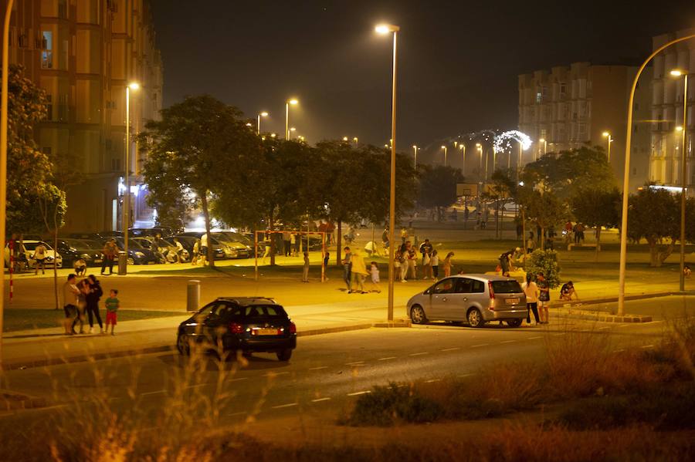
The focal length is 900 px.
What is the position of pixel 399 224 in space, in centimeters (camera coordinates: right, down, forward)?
(283, -34, 4888)

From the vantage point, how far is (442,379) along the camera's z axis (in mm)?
13719

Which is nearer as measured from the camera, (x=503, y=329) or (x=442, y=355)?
(x=442, y=355)

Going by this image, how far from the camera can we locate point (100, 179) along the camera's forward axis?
68.6m

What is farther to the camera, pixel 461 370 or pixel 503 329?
pixel 503 329

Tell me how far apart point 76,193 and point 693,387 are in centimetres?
5909

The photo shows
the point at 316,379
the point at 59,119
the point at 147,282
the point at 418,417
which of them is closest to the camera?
the point at 418,417

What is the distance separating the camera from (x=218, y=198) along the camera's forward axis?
4397 cm

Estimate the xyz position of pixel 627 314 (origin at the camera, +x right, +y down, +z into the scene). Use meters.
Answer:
(8.88, 2.65, 28.58)

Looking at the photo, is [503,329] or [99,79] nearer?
[503,329]

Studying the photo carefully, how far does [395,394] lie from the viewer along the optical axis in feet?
39.1

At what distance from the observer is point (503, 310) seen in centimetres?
2545

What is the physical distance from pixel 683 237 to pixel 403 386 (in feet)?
97.7

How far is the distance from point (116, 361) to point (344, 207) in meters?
26.8

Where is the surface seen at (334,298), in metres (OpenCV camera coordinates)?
(-0.47, 2.51, 33.28)

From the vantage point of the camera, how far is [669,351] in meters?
16.0

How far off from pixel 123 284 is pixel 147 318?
1073 cm

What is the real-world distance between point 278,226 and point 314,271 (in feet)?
23.7

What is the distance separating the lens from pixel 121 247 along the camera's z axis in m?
48.4

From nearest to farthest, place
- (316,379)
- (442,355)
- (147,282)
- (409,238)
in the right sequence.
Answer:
(316,379) → (442,355) → (147,282) → (409,238)

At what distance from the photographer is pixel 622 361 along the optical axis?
15.1 meters

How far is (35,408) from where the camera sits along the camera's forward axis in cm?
1329

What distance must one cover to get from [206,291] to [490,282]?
1287 cm
